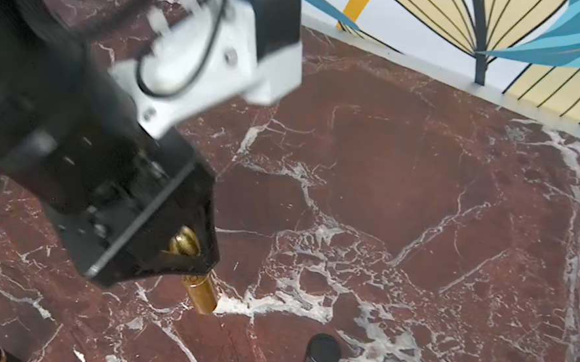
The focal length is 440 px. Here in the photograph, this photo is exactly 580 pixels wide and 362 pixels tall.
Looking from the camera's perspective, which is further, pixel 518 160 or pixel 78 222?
pixel 518 160

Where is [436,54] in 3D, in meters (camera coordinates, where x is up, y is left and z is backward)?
(0.121, -0.150, -0.531)

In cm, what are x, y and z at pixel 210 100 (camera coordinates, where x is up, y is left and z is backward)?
(3.3, 3.7, -20.4)

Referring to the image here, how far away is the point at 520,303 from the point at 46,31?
369 millimetres

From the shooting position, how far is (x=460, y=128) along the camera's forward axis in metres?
0.467

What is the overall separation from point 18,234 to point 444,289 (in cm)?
37.4

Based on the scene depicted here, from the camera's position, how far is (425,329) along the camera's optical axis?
351mm

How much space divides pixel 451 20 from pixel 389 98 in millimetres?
94

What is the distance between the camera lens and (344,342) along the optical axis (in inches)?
13.40

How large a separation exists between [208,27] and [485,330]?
0.294 meters

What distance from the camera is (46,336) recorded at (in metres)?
0.322

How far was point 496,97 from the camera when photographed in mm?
508

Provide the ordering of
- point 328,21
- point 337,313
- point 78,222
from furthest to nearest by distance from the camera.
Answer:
1. point 328,21
2. point 337,313
3. point 78,222

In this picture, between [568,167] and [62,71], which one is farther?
[568,167]

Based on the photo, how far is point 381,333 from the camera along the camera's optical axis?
347 mm

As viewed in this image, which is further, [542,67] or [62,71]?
[542,67]

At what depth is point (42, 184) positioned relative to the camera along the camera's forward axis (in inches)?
6.22

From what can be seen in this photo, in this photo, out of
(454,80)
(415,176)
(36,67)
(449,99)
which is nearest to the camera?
(36,67)

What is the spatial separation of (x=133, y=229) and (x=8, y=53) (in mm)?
69

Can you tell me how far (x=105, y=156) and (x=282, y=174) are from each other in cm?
26.6

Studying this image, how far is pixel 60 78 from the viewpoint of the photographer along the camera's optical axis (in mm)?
147

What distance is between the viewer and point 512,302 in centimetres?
36.9

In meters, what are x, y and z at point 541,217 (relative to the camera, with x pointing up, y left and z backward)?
(-0.032, -0.208, -0.415)
